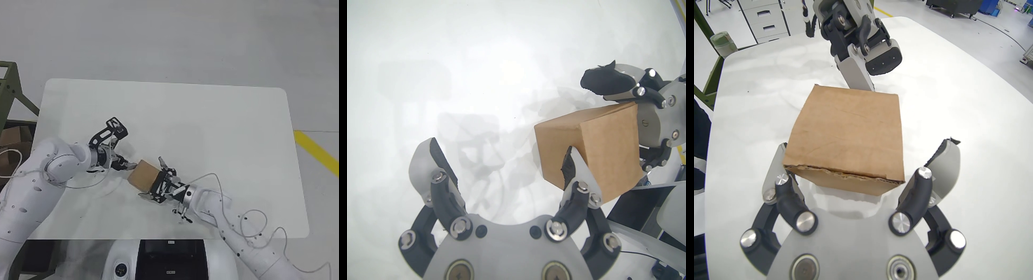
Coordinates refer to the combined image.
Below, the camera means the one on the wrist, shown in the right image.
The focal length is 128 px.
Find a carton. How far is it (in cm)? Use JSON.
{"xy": [850, 127], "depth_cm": 9.3}
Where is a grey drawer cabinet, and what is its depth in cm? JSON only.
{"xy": [766, 18], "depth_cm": 120.4}
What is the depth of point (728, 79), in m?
0.267
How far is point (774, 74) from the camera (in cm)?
26.8
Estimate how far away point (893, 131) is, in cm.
9.3
